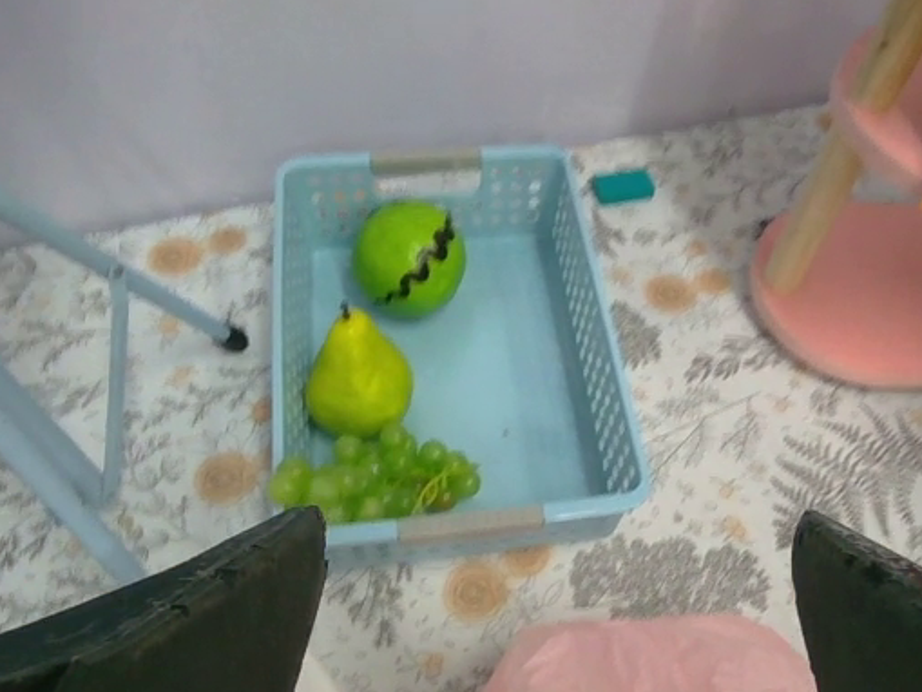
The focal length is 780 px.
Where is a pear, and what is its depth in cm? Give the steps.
Position in the image: (359, 384)
Edges: (315, 358), (409, 401)
Apparent size = √((409 − 315)² + (401 − 358)²) = 103 px
Physical size ≈ 6.4 cm
Depth = focal length × physical size ÷ apparent size = 780 × 6.4 ÷ 103 = 48.5 cm
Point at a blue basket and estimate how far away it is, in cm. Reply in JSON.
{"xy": [524, 403], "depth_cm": 56.0}
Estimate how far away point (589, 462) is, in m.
0.537
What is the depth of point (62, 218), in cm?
58.5
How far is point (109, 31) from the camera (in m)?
0.485
